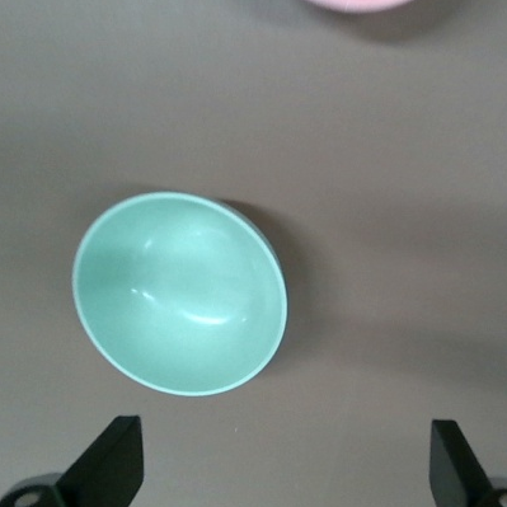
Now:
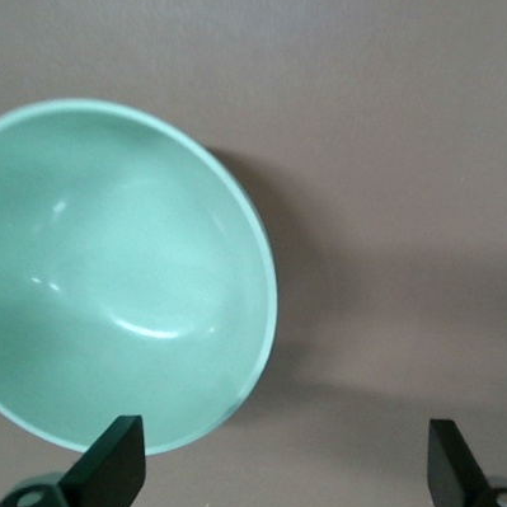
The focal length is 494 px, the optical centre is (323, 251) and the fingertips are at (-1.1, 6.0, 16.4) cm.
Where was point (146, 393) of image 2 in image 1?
[200, 357]
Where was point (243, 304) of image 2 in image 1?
[263, 302]
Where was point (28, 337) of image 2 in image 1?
[129, 323]
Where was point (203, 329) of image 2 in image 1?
[238, 319]
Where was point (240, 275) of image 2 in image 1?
[262, 284]
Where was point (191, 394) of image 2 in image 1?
[230, 359]
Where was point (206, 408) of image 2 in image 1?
[240, 369]
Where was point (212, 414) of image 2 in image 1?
[245, 372]
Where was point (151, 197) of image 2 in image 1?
[202, 236]
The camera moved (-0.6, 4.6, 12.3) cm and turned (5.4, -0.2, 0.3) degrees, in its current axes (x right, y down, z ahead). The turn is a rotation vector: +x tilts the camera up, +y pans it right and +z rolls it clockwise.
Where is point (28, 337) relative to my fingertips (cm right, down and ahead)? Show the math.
In image 1: (129, 323)
Lens distortion: small
Without the rotation = (129, 323) rotated by (-5.4, 0.2, -0.3) degrees = (128, 372)
Disparity in x = 128 - 28 = 100 px
Pixels from centre = 128 - 323 = -195 px
Depth = (focal length * move right - pixels from centre * move ahead) / disparity = (494 * (-0.6) - (-195) * 12.3) / 100 = (-296.4 - (-2398.5)) / 100 = 2102.1 / 100 = 21.0 cm
Right of the camera ~ -12.7 cm
Down from the camera ~ 3.7 cm
Offset = (right, down, depth) - fingertips = (-12.7, 3.7, 21.0) - (-1.1, 6.0, 16.4) = (-11.6, -2.3, 4.6) cm
Between the fingers? no
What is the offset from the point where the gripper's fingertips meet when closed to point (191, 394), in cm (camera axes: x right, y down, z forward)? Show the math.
In image 1: (230, 359)
Lens distortion: small
Without the rotation = (230, 359) rotated by (-5.4, 0.2, -0.3) degrees = (230, 409)
Disparity in x = 230 - 191 = 39 px
Pixels from centre = 230 - 323 = -93 px
Depth = (focal length * move right - pixels from centre * move ahead) / disparity = (494 * (-0.6) - (-93) * 12.3) / 39 = (-296.4 - (-1143.9)) / 39 = 847.5 / 39 = 21.7 cm
Right of the camera = (x - centre x) * depth / focal length = (191 - 323) * 21.7 / 494 = -5.8 cm
Down from the camera = (y - centre y) * depth / focal length = (394 - 251) * 21.7 / 494 = 6.3 cm
Offset = (right, down, depth) - fingertips = (-5.8, 6.3, 21.7) - (-1.1, 6.0, 16.4) = (-4.7, 0.3, 5.3) cm
Between the fingers? no
